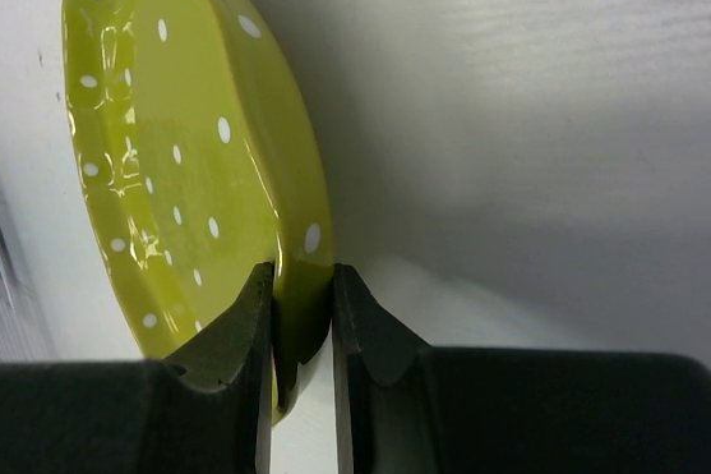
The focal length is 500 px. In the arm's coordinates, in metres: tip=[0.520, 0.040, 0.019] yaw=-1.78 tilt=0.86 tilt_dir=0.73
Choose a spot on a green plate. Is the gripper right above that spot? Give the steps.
Green plate: pixel (175, 143)
Spot straight below the gripper: (357, 245)
Offset right in the picture ≈ -0.088 m
Offset up in the picture ≈ 0.021 m
Picture right, in the arm's axes = (cos(yaw), sin(yaw)) = (cos(-1.78), sin(-1.78)) = (-0.208, -0.978)
Picture up, in the arm's axes = (-sin(yaw), cos(yaw)) = (0.978, -0.208)
Move = offset right * picture right + offset up * picture up = -0.088 * (-0.208, -0.978) + 0.021 * (0.978, -0.208) = (0.039, 0.082) m
Goal = tip + move = (0.520, 0.040) + (0.039, 0.082) = (0.559, 0.122) m
Distance to move = sqrt(0.039^2 + 0.082^2) = 0.091 m
Lined up (within 0.02 m)? 0.091 >= 0.02, so no
